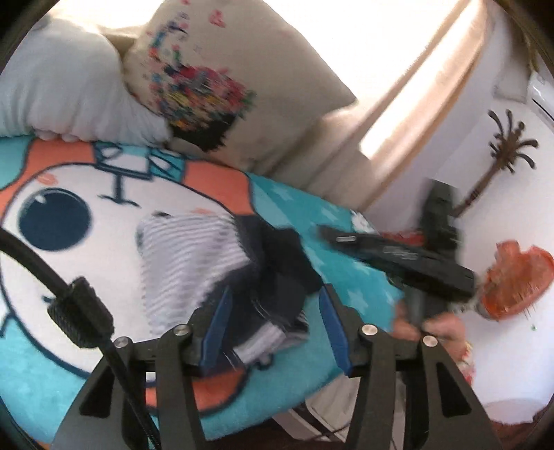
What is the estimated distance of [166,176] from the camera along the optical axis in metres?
0.275

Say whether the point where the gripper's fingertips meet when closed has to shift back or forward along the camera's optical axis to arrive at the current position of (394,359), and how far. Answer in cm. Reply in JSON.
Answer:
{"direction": "back", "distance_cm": 7.5}

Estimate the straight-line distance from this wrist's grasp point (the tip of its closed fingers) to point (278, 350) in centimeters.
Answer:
11.0

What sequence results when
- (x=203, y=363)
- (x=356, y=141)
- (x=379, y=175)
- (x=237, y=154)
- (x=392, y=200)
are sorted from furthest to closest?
(x=392, y=200)
(x=379, y=175)
(x=356, y=141)
(x=237, y=154)
(x=203, y=363)

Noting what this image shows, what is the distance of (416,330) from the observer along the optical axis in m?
0.139

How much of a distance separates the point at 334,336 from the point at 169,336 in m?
0.069

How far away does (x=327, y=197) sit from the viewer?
63.2 cm

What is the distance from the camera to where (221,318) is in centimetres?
9.2

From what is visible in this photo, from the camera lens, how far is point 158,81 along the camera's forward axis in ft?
0.667

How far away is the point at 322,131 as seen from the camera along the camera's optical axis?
0.436 meters

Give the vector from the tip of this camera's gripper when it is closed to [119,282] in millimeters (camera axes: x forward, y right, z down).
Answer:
(21, -142, 10)

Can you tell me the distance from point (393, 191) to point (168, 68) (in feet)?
3.096

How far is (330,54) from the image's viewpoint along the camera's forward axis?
30.1cm

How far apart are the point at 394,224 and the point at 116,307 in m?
1.067

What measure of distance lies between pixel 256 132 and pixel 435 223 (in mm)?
291

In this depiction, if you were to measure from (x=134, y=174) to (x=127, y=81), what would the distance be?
0.155m

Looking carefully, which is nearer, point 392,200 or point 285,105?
point 285,105

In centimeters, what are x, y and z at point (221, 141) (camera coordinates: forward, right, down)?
(31.6, -8.9, -14.8)

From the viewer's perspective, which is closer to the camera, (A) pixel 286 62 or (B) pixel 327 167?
(A) pixel 286 62

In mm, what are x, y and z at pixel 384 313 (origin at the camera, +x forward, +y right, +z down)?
(387, 230, 170)

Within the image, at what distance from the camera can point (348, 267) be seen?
419 mm

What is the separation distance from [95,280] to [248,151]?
1.054ft

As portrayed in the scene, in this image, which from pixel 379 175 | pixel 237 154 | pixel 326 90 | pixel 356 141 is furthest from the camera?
pixel 379 175

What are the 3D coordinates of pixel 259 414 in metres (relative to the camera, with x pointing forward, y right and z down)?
(0.141, -0.016, 0.165)

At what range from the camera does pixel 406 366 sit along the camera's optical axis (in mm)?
61

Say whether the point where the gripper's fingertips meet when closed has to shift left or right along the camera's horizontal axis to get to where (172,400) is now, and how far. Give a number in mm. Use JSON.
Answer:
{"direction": "left", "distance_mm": 29}
